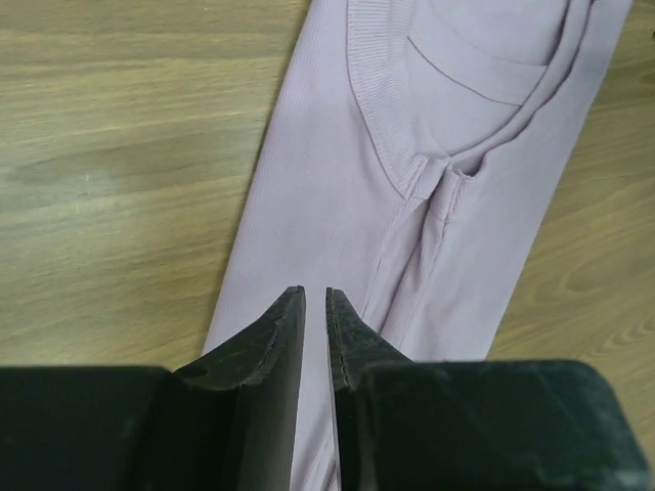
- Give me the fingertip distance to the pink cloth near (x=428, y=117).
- approx. 142 mm
